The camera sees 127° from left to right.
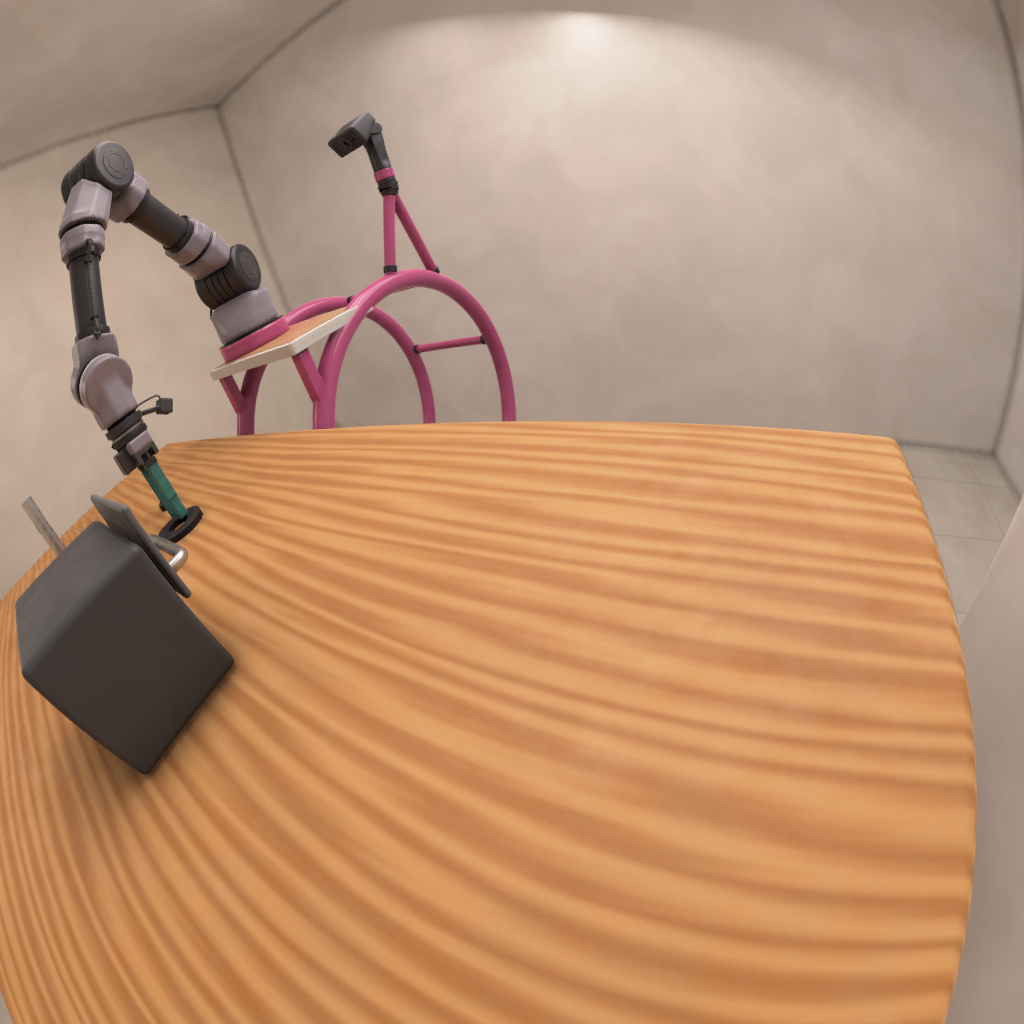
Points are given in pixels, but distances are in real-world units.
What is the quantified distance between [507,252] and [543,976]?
2.215 meters

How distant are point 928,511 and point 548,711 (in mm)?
1826

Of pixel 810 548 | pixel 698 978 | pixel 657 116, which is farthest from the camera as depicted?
pixel 657 116

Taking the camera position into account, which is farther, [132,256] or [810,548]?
[132,256]

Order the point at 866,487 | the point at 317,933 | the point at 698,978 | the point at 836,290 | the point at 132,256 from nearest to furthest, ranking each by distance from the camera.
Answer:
the point at 698,978
the point at 317,933
the point at 866,487
the point at 836,290
the point at 132,256

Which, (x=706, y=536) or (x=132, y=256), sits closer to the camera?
(x=706, y=536)

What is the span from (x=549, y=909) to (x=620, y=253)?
200.6 centimetres

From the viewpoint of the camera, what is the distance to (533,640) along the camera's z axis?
11.58 inches

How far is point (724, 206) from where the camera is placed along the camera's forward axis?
1.351m

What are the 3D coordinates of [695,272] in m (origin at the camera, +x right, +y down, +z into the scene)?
(0.738, -0.963, 1.580)

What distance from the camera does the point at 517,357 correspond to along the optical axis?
2.212 meters

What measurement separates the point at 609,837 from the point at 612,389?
6.906ft

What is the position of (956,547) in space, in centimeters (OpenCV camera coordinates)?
(154.4, 12.3, 106.6)

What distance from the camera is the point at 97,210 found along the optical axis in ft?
1.278

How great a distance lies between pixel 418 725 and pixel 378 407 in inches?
112.14

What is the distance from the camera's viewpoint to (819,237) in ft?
4.088

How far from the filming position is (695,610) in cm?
27.8

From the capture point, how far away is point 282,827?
0.696ft

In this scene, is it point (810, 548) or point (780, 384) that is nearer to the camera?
point (810, 548)

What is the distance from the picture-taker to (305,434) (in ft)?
2.450

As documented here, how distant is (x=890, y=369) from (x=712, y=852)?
2072 mm

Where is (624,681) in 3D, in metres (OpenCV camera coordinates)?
(0.066, 0.099, 0.252)

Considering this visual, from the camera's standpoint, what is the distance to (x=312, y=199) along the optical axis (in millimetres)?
2008
